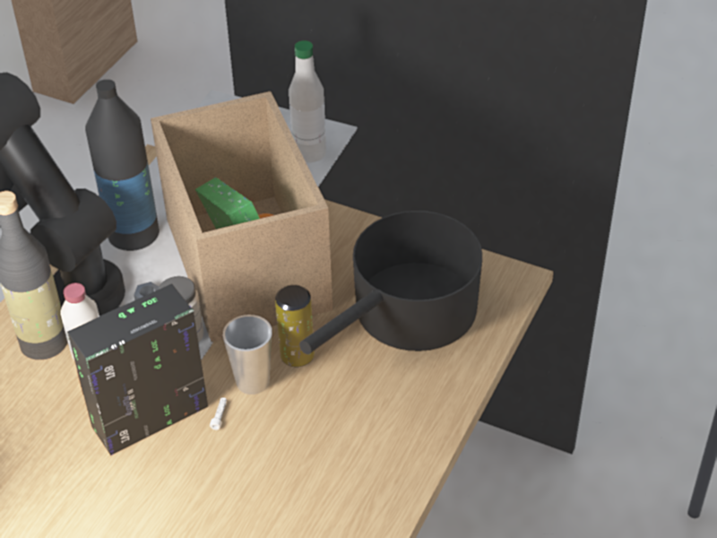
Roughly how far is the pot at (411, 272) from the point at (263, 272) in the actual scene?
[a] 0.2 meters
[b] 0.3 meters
b

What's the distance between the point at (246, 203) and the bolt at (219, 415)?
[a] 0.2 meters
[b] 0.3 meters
b

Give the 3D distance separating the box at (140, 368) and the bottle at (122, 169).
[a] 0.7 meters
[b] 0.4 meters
b

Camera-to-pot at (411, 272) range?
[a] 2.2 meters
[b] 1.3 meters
a

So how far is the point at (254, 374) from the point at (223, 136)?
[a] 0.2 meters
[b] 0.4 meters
b

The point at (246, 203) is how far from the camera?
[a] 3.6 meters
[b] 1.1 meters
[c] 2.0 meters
c

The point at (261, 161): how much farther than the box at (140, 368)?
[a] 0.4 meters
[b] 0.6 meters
a

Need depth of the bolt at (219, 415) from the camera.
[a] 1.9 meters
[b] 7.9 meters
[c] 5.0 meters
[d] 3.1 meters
a

